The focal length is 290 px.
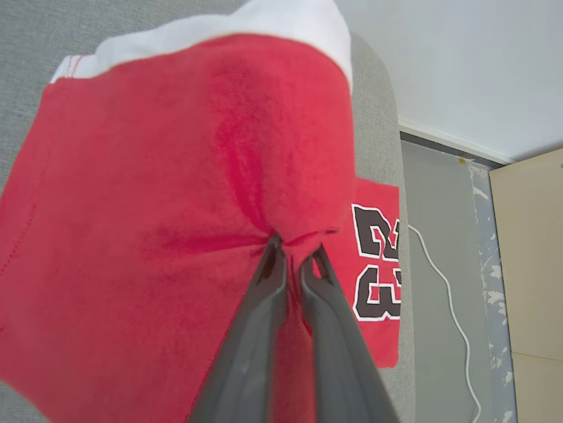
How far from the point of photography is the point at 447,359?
0.668 m

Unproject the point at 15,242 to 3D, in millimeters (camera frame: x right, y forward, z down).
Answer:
(-135, 151, 16)

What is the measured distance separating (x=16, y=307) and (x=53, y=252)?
0.108 ft

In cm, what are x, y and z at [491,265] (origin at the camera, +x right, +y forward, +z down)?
(65.9, 83.7, 16.8)

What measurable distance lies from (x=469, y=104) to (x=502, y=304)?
611mm

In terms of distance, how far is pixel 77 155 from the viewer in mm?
158

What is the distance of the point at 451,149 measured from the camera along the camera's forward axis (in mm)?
827

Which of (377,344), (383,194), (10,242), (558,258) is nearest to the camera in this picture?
(10,242)

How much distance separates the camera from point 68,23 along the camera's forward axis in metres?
0.199

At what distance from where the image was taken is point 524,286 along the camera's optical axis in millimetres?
763

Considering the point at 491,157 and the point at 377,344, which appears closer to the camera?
the point at 377,344

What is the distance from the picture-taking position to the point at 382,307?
8.97 inches

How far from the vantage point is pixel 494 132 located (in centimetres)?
68.1

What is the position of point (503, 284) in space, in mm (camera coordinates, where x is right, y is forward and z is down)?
(701, 831, 227)

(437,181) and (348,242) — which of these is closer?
(348,242)

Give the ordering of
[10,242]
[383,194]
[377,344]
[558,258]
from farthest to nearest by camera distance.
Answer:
[558,258], [383,194], [377,344], [10,242]

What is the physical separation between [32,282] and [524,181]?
1.107 metres

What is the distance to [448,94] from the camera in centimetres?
57.4

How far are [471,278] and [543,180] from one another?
1.159 feet

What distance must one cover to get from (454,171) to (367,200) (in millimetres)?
787

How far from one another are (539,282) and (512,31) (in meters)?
0.671

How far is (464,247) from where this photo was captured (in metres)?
0.807

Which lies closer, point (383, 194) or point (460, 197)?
point (383, 194)
